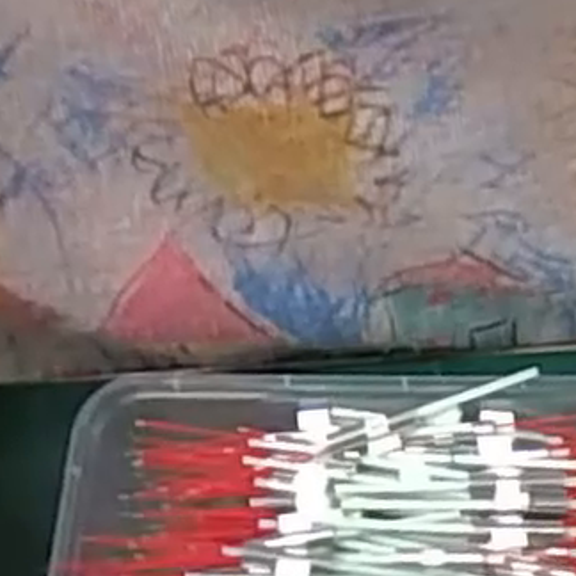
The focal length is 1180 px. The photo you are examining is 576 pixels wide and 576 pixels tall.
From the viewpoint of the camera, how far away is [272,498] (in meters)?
0.308

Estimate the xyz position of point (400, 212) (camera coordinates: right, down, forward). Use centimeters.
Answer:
(2.6, -1.7, 27.9)

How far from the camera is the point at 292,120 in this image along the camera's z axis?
25.7 cm

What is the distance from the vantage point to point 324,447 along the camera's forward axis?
0.296 m

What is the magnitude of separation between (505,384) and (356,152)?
0.225 feet

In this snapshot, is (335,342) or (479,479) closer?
(479,479)

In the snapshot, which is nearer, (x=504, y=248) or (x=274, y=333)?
(x=504, y=248)

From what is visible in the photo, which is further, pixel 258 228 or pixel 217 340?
pixel 217 340

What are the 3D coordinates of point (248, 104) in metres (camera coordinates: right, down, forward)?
(-0.008, -0.037, 0.253)

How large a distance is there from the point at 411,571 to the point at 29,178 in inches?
5.03

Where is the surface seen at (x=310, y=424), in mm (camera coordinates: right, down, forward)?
(6, 35, 304)

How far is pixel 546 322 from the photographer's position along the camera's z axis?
1.095 feet

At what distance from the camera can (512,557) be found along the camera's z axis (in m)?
0.274

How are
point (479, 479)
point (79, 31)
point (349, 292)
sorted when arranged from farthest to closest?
point (349, 292) > point (479, 479) > point (79, 31)

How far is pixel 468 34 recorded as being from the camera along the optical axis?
0.252 metres

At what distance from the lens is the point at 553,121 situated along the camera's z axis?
271mm

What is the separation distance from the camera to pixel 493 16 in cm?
24.9

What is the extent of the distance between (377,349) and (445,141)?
3.34 inches

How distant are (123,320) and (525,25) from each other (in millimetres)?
131

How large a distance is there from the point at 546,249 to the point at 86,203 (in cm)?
11.1

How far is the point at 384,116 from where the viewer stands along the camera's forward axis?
26.4cm

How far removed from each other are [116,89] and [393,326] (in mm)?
108

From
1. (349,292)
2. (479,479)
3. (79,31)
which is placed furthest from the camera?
(349,292)
